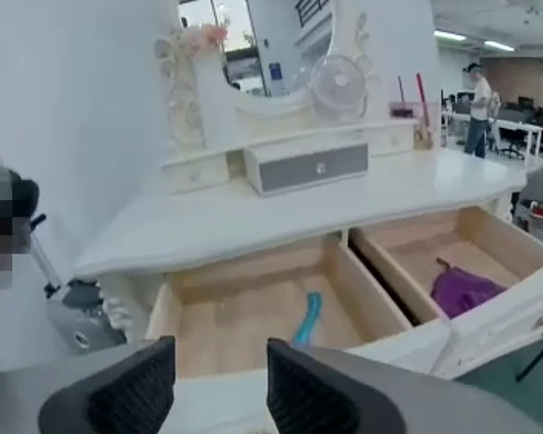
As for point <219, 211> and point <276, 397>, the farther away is point <219, 211>.
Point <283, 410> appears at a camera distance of nine centimetres.
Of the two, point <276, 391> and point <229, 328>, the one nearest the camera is point <276, 391>.
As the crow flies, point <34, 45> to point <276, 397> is one hundred two centimetres.
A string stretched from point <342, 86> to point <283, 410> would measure sixty-seven centimetres.
